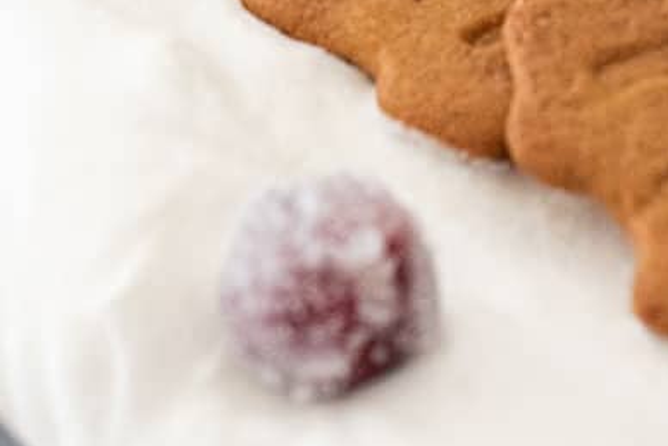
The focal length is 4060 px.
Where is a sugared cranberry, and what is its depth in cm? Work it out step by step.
Position in the image: (327, 286)
Edge pixels: (288, 395), (365, 181)
Apparent size = sqrt((365 - 288)^2 + (395 - 181)^2) = 227 px
Real size: about 1.6 cm
Distance = focal length * real size / apparent size = 4060 * 1.6 / 227 = 28.6 cm
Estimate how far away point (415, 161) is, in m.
0.311
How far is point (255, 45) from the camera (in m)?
0.318
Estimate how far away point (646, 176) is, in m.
0.304
